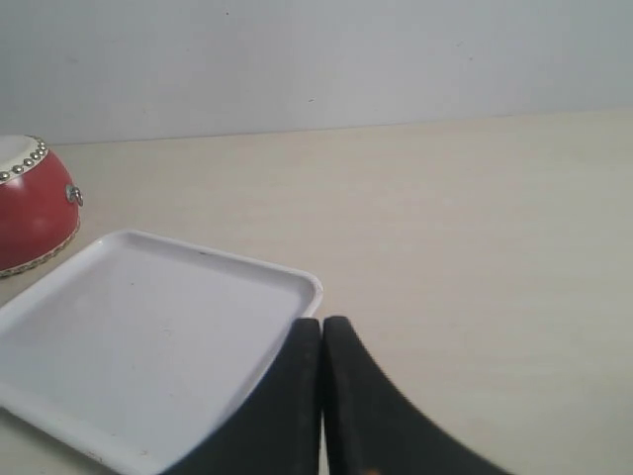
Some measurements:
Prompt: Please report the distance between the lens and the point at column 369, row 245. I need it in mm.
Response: About 456 millimeters.

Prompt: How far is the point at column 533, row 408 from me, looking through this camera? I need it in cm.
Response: I'd estimate 30.3 centimeters.

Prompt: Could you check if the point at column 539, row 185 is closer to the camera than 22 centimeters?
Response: No

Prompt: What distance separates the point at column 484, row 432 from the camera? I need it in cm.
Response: Around 29.3 centimeters.

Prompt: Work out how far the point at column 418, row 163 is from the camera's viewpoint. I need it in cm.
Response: Approximately 57.9 centimeters.

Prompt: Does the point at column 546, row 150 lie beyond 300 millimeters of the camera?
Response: Yes

